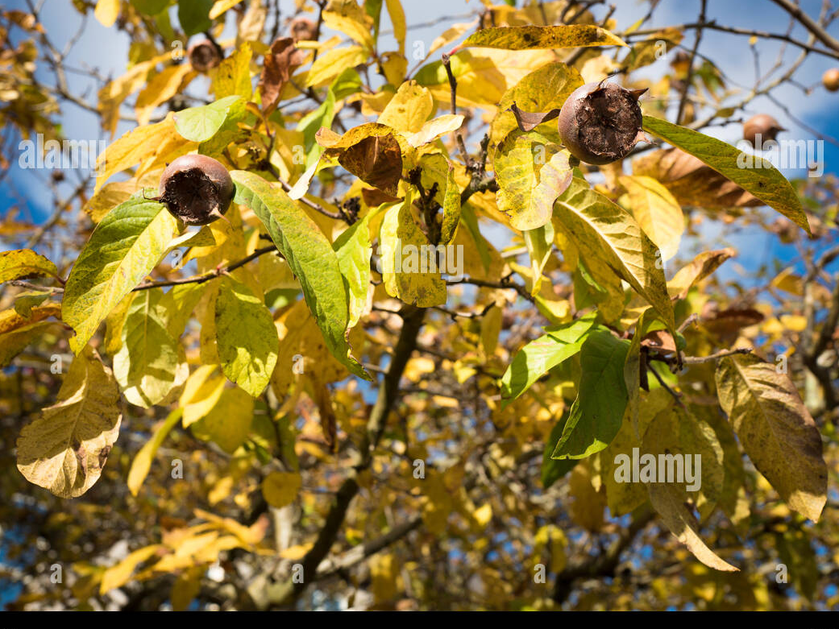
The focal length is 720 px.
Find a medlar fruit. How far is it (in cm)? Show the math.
Location: (600, 122)
Edge pixels: (565, 146), (644, 91)
Size in pixels = √((644 - 565)² + (146 - 91)²) = 96 px
Real size ≈ 3.7 cm
Distance = focal length × real size / size in pixels = 720 × 3.7 / 96 = 27.8 cm
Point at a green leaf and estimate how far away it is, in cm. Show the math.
Location: (303, 258)
Edge pixels: (251, 173), (367, 378)
Size in pixels = √((367 - 251)² + (378 - 173)²) = 236 px
Real size ≈ 9.0 cm
Distance = focal length × real size / size in pixels = 720 × 9.0 / 236 = 27.5 cm
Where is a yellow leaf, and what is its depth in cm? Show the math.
Location: (774, 429)
Edge pixels: (733, 356), (818, 518)
Size in pixels = √((818 - 733)² + (518 - 356)²) = 183 px
Real size ≈ 8.8 cm
Distance = focal length × real size / size in pixels = 720 × 8.8 / 183 = 34.6 cm
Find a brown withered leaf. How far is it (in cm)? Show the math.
Location: (692, 180)
Edge pixels: (635, 157), (762, 205)
Size in pixels = √((762 - 635)² + (205 - 157)²) = 136 px
Real size ≈ 7.6 cm
Distance = focal length × real size / size in pixels = 720 × 7.6 / 136 = 40.2 cm
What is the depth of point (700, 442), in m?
0.358
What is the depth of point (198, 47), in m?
0.573
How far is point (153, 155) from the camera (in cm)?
36.1
